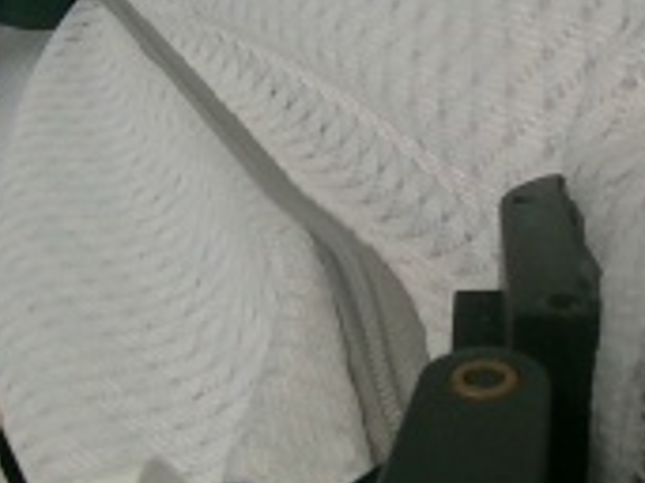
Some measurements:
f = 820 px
> What's the depth of the spot at (345,303) in this frame? Measure in cm. Answer in a sentence.
From the viewpoint of this photo, the spot at (345,303) is 14.6 cm away.
> Along the optical axis, what's the offset from the spot at (375,341) to the spot at (148,247)? Measure in cm. Answer in a sentence.
The range offset of the spot at (148,247) beyond the spot at (375,341) is 6.7 cm.
> Of the spot at (401,58) and the spot at (473,386), which sits deeper in the scene? Answer in a sentence.
Depth comparison of the spot at (401,58) and the spot at (473,386): the farther is the spot at (401,58).
> In this image, which is closer: the spot at (352,77) or the spot at (533,416)? Answer in a sentence.
Weighing the spot at (352,77) against the spot at (533,416) for camera distance, the nearer is the spot at (533,416).
> The spot at (375,341) to the spot at (345,303), how far? Measure in cm. Answer in a sentence.
The distance separating the spot at (375,341) and the spot at (345,303) is roughly 1.0 cm.
